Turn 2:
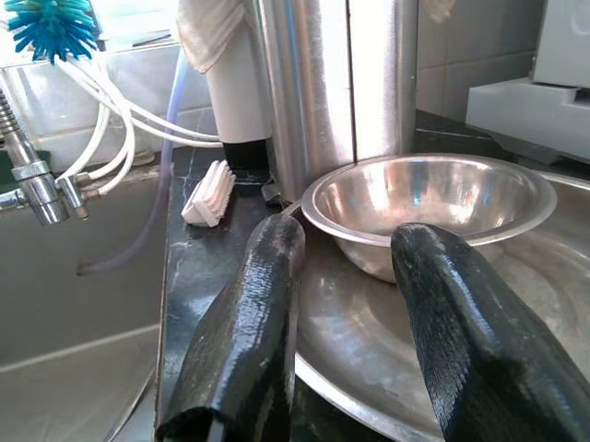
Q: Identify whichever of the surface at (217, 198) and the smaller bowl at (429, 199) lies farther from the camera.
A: The surface at (217, 198).
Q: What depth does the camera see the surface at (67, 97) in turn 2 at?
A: Approx. 42.8 centimetres.
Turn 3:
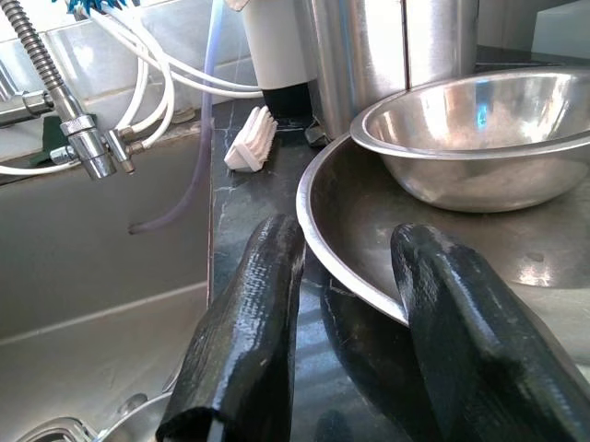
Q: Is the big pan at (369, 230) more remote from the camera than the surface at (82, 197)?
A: No.
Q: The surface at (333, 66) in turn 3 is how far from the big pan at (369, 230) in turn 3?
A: Approx. 11.5 centimetres.
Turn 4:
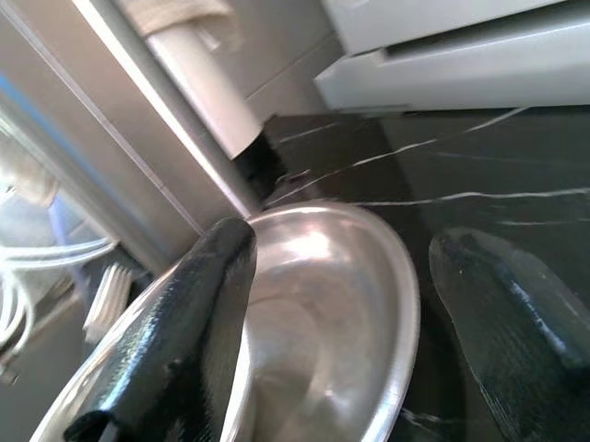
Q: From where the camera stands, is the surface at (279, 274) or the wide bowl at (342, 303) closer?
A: The wide bowl at (342, 303).
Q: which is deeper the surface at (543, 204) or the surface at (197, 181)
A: The surface at (197, 181).
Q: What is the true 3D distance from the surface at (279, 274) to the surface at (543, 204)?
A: Approx. 14.4 centimetres.
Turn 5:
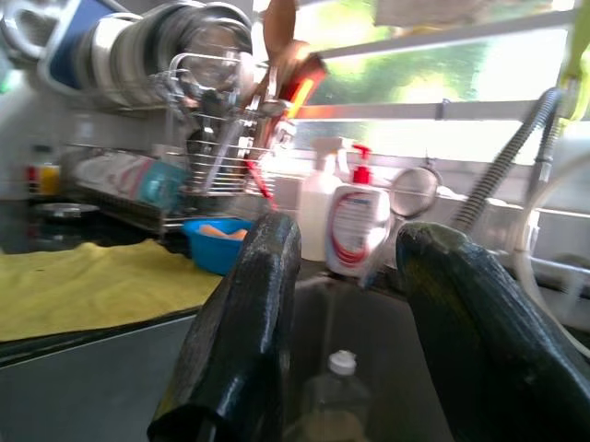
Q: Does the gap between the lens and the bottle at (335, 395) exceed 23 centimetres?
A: Yes.
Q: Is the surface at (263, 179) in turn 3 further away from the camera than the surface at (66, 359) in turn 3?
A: No.
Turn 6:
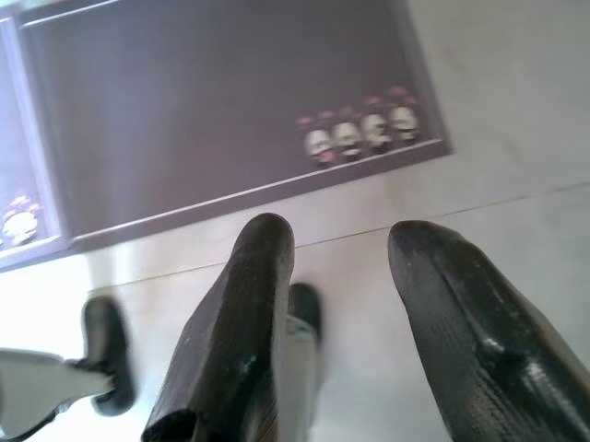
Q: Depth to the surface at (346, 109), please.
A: Approx. 62.0 centimetres.
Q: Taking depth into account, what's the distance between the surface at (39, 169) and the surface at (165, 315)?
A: Approx. 34.0 centimetres.
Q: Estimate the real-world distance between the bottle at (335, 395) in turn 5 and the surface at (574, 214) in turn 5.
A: Approx. 33.8 centimetres.
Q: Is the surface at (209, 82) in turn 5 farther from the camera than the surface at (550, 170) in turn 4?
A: Yes.
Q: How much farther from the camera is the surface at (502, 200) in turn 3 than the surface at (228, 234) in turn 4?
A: 7.0 centimetres.
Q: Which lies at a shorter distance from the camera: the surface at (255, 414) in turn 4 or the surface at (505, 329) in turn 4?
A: The surface at (505, 329) in turn 4.
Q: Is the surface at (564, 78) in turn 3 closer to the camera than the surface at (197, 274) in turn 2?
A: Yes.
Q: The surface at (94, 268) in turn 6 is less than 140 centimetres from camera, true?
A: Yes.
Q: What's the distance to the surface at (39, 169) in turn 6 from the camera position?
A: Approx. 65.4 centimetres.
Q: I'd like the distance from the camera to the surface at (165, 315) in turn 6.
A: Approx. 63.1 centimetres.
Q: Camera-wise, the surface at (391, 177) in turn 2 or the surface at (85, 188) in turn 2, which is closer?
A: The surface at (391, 177) in turn 2.
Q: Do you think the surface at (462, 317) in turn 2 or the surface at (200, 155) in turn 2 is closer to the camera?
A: The surface at (462, 317) in turn 2.
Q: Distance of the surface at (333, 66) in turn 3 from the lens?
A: Approx. 23.8 centimetres.
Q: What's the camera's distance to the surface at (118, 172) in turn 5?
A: Approx. 71.4 centimetres.
